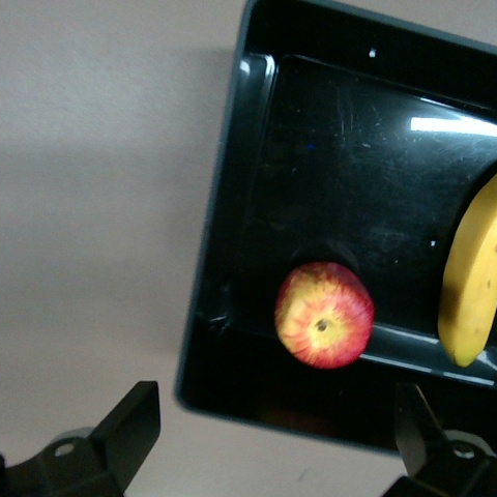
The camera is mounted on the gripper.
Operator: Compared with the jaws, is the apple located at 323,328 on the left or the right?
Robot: right
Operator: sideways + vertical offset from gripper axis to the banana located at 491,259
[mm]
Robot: 142 millimeters right / 47 millimeters up
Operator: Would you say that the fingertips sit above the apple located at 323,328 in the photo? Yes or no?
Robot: no
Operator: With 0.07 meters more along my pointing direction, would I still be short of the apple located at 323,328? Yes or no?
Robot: yes
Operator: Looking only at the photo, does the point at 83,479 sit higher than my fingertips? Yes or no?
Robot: no
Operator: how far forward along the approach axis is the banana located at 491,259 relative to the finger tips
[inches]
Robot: around 4.7 inches
